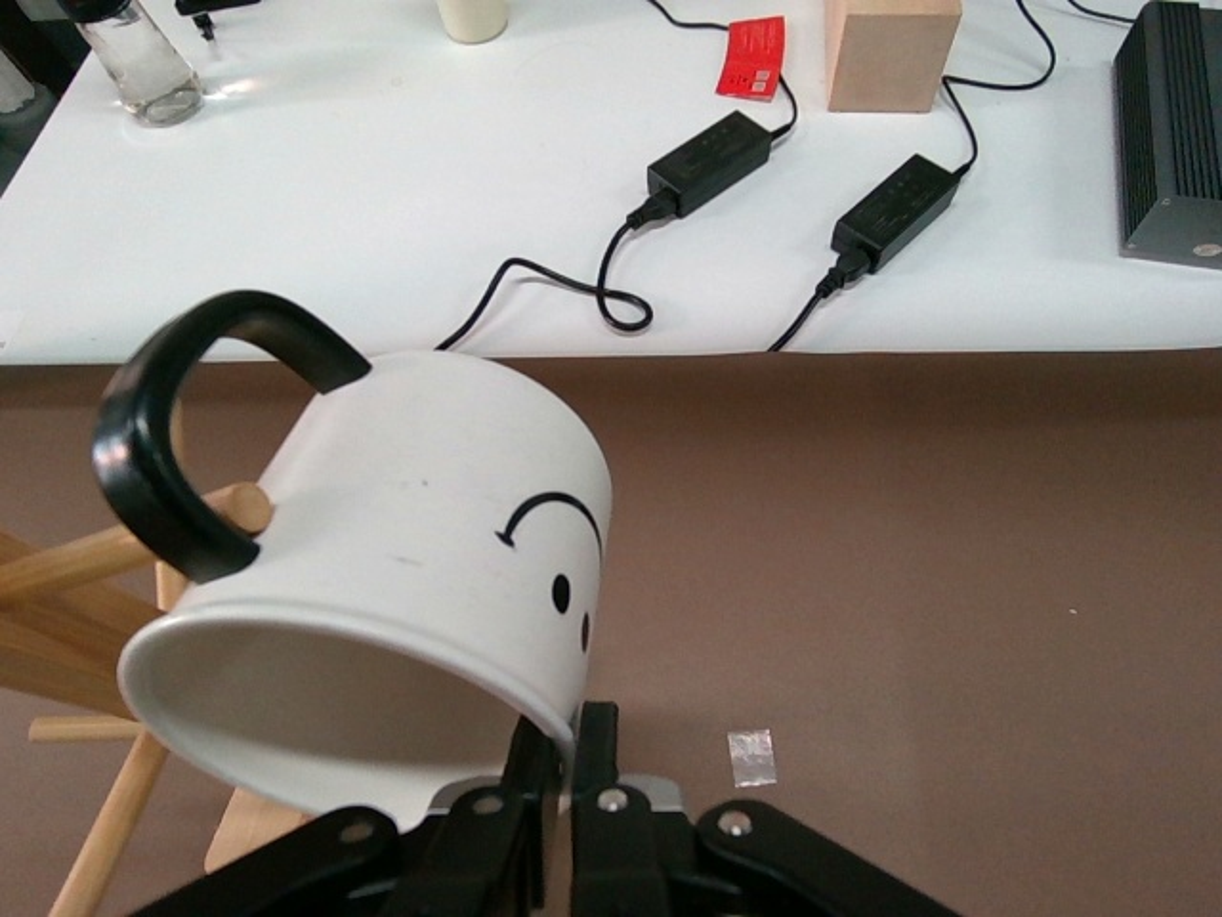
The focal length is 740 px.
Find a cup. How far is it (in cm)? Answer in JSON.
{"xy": [354, 658], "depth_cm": 18.8}
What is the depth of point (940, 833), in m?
0.396
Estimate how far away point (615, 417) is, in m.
0.530
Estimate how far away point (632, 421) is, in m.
0.528
